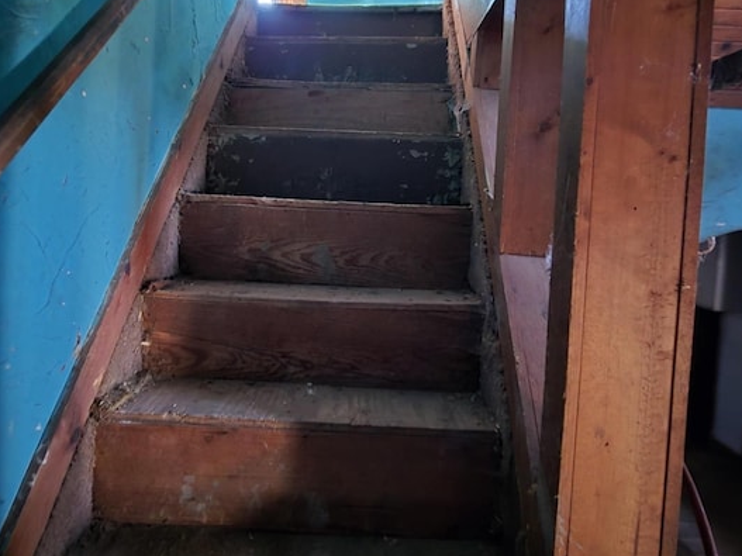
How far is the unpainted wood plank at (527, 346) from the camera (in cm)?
104.7
